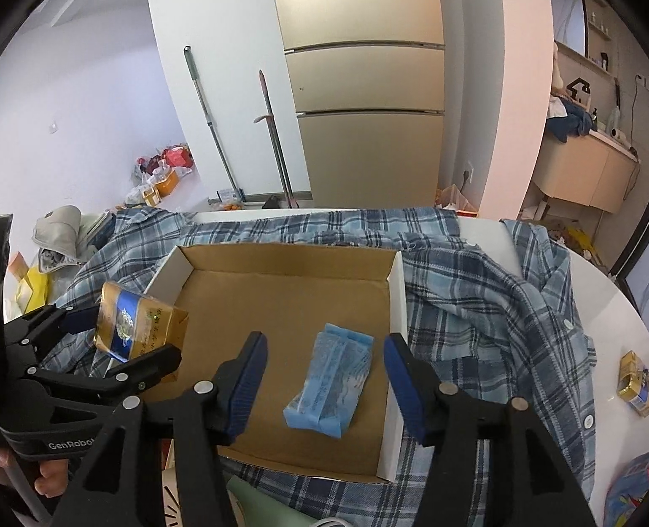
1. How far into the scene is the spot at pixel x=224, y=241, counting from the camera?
Approximately 0.317 metres.
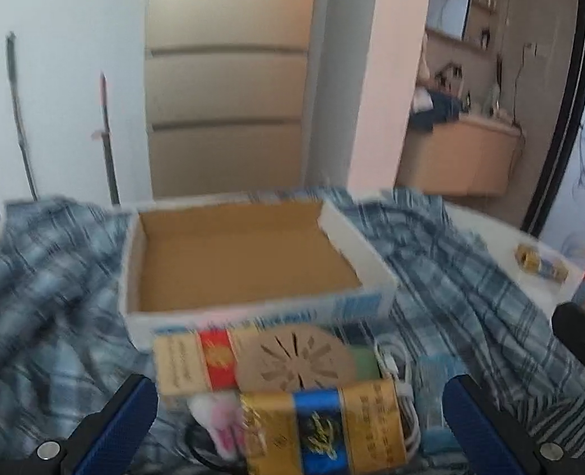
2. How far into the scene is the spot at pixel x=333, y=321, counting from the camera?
Approximately 0.301 metres.
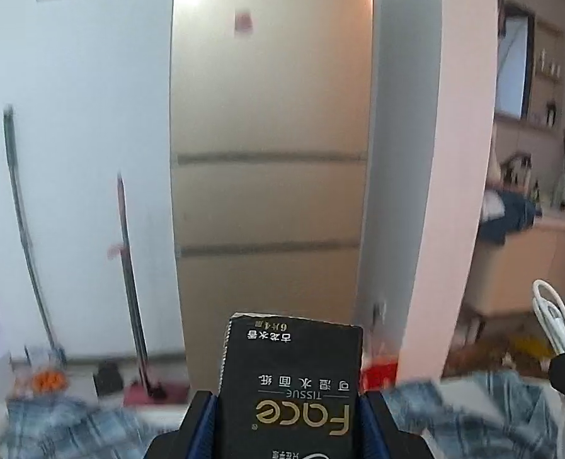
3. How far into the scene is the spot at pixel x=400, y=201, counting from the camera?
Approximately 1.377 metres.
